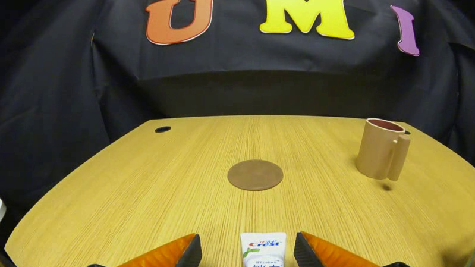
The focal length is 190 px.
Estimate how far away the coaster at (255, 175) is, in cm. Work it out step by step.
Actual size ≈ 8.2 cm
Edge pixels: (227, 175), (282, 175)
Apparent size = 282 - 227 = 55 px
Distance = focal length * actual size / apparent size = 190 * 8.2 / 55 = 28.3 cm
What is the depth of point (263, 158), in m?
0.333
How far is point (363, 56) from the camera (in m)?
0.501
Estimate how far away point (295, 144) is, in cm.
38.8
